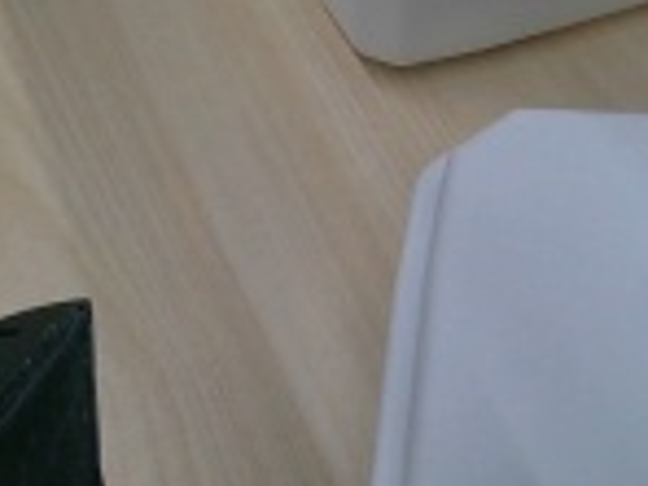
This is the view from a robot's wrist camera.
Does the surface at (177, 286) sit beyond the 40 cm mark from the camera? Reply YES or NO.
NO
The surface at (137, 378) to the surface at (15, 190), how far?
5.2 cm
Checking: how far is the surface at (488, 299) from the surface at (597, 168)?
3.3 cm
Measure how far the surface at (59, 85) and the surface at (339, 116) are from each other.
6.3 cm
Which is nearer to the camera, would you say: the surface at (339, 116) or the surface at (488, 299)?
The surface at (488, 299)
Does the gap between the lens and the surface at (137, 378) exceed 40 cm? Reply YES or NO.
NO
